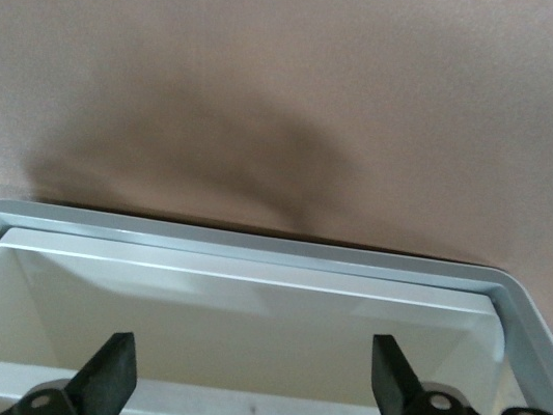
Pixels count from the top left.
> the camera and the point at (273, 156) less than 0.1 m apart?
nope
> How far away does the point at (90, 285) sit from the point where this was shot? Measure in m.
About 0.207 m.
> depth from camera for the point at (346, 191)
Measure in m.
0.192 m.
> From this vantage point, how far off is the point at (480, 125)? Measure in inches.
6.5 in from the camera.
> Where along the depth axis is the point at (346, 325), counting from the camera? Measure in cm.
Looks like 21.6 cm.
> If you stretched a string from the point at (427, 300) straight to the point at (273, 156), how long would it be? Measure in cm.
approx 10.6 cm
